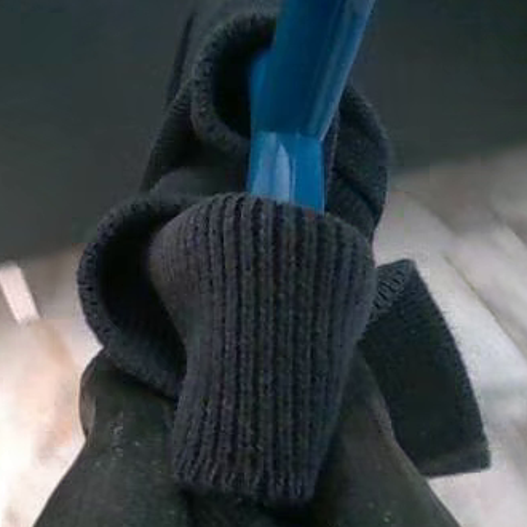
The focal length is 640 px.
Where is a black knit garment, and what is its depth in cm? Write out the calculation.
Location: (261, 280)
Endpoints: (223, 492), (273, 201)
Size in pixels = √((273 − 223)² + (492 − 201)²) = 295 px
Physical size ≈ 2.8 cm
Depth = focal length × physical size / size in pixels = 640 × 2.8 / 295 = 6.1 cm
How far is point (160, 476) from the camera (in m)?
0.062
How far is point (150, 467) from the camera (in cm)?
6.3
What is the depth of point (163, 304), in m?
0.072
